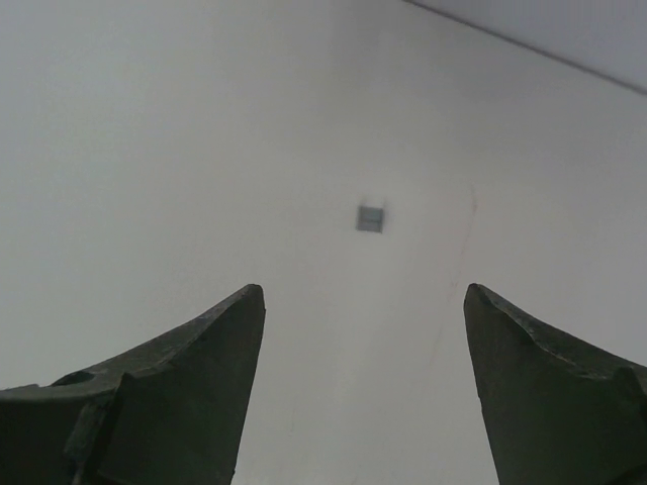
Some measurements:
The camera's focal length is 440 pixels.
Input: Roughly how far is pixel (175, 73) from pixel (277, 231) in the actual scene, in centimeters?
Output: 9.3
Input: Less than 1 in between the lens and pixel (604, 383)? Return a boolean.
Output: false
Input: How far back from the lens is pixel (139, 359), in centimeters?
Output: 8.8
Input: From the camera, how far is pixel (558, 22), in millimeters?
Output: 229
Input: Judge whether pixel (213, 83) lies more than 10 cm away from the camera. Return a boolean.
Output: true
